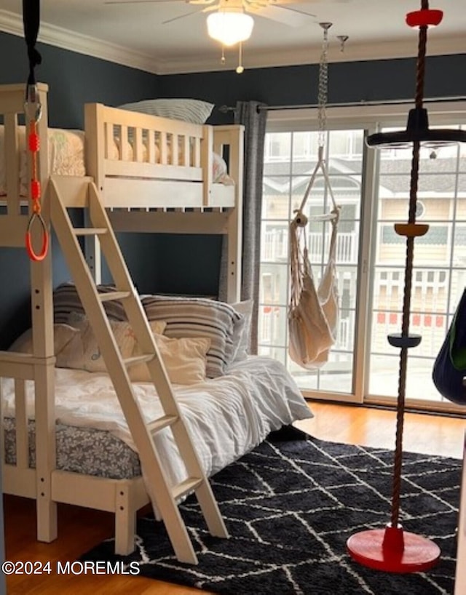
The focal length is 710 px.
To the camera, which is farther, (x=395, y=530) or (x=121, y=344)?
(x=121, y=344)

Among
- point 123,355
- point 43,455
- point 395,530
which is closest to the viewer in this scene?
point 395,530

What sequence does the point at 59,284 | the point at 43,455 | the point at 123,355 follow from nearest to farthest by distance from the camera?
the point at 43,455, the point at 123,355, the point at 59,284

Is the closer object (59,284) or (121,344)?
(121,344)

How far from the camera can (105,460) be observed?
2719mm

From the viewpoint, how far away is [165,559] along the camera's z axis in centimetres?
265

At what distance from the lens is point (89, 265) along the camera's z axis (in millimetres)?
4531

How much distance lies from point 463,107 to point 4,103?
292cm

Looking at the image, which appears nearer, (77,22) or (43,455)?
(43,455)

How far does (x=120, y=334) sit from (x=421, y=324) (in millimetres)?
2158

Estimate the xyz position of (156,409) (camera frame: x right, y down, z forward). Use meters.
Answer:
(-0.34, 0.49, 3.10)

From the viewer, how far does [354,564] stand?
2.64m

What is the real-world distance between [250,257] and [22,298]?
60.7 inches

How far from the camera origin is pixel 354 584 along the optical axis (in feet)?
8.19

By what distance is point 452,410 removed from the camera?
4738 millimetres

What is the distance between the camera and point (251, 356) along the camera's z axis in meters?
4.32

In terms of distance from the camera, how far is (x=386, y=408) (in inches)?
192

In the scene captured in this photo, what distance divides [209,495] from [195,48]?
3064 millimetres

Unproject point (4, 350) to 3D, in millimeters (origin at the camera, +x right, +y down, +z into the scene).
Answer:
(-1317, 304, 4078)

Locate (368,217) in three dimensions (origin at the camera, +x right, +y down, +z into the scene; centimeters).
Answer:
(92, -54, 479)

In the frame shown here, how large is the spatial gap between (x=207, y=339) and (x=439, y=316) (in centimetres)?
182

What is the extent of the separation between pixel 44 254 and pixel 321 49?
292cm

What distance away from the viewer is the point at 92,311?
105 inches
